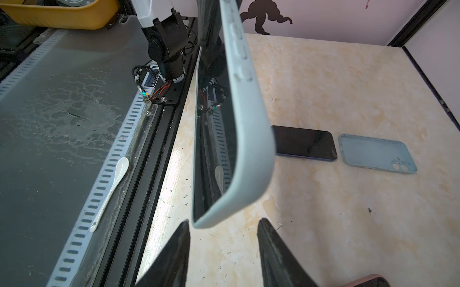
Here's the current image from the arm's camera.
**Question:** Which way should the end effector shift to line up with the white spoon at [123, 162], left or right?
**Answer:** It's left for the white spoon at [123, 162].

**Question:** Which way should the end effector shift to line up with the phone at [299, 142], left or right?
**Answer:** It's right for the phone at [299, 142].

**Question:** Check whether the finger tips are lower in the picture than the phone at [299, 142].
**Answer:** Yes.

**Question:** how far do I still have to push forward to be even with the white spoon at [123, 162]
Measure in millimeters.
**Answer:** 209 mm or so.

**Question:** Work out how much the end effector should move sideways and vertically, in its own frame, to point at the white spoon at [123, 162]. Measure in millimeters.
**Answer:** Shift 198 mm to the left and 105 mm down.

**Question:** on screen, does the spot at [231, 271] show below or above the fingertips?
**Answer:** The spot at [231, 271] appears below the fingertips in the image.

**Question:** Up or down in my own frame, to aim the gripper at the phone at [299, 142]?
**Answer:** In the gripper's frame, pointing straight at the phone at [299, 142] requires the gripper to move down.

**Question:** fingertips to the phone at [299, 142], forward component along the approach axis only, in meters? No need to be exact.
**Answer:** Roughly 0.26 m.

